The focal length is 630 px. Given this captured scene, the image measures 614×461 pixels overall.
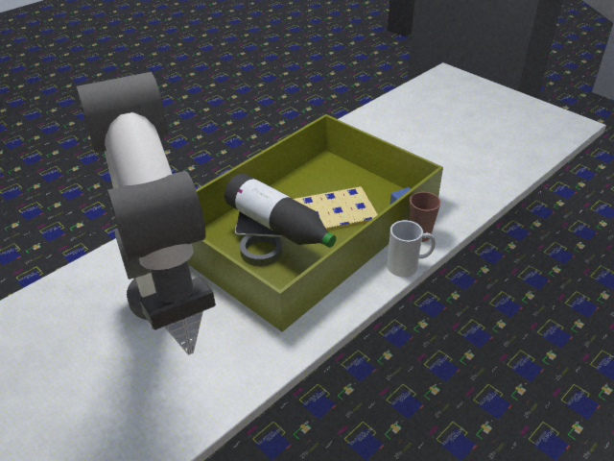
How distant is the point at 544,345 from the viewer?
245.6cm

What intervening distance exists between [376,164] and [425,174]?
0.539ft

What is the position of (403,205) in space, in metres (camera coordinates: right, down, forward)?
(0.235, -0.062, 1.533)

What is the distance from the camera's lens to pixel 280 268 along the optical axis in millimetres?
1503

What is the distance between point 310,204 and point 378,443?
0.954 m

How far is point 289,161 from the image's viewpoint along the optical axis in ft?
5.824

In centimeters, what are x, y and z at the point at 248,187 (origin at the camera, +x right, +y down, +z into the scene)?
(-13.9, -10.2, 150.7)

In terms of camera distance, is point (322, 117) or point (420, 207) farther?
point (322, 117)

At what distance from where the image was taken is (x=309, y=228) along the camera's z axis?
4.623 feet

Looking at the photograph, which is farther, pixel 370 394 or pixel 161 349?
pixel 370 394

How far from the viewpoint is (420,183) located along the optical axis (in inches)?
61.36

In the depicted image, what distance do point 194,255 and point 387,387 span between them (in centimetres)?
113.5

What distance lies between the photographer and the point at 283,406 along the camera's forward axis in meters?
2.256

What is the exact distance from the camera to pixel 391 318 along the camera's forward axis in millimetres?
2569

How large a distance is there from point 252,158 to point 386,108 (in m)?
0.631

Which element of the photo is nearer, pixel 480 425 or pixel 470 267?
pixel 480 425

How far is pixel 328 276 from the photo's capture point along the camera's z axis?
4.604 feet
